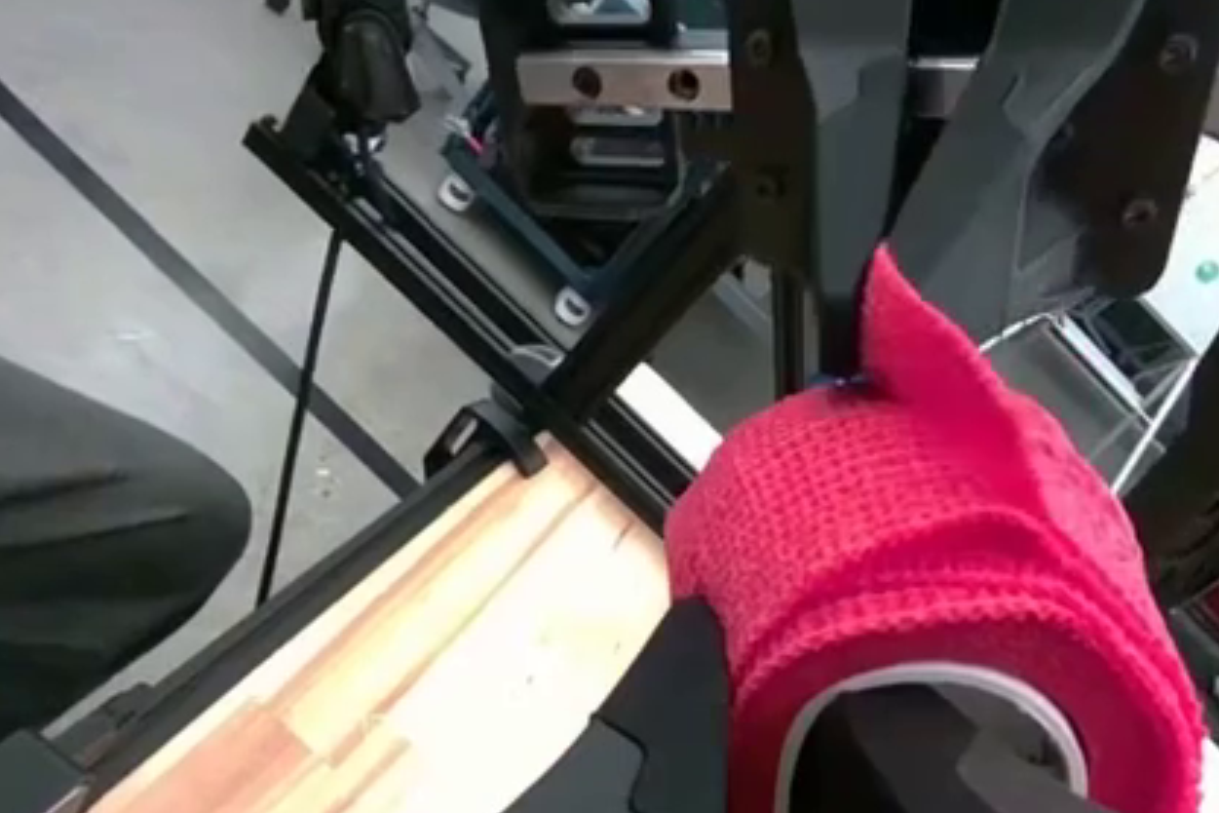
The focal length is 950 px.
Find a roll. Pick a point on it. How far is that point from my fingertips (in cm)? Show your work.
Where the fingertips would meet: pixel (760, 642), depth ≈ 10.9 cm
Roll: pixel (901, 539), depth ≈ 8.4 cm
Forward = object depth - fingertip depth = 8.4 - 10.9 = -2.5 cm
Right of the fingertips ≈ 1.0 cm
Down from the fingertips ≈ -1.3 cm
Total distance = √(forward² + right² + down²) = √((-2.5)² + 1.0² + (-1.3)²) = 3.0 cm
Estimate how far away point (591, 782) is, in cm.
6.5
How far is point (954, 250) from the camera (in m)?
0.11
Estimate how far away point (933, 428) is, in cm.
9.9
